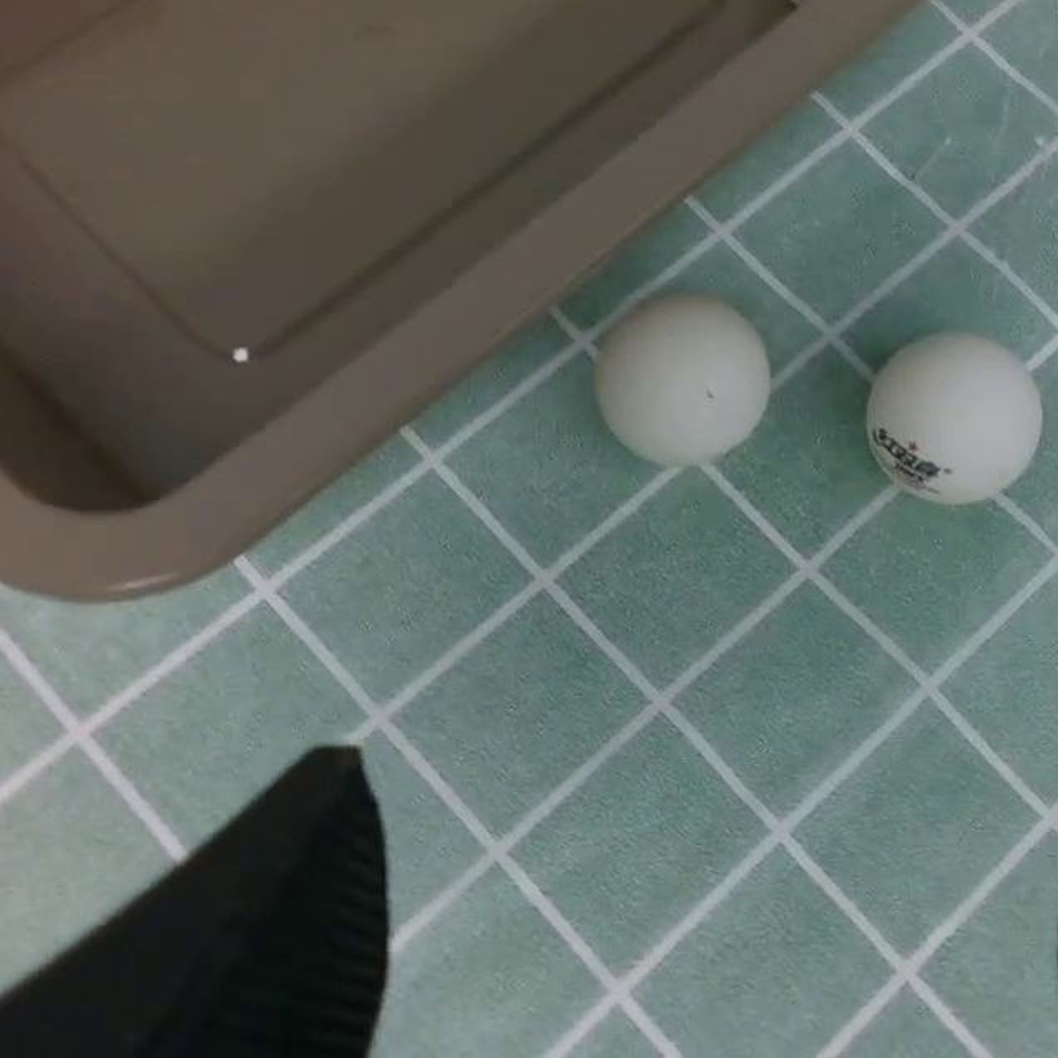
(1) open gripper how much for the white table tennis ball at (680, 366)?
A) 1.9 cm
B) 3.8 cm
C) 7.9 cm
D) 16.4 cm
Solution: B
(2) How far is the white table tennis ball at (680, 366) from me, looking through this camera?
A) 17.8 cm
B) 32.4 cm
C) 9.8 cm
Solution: B
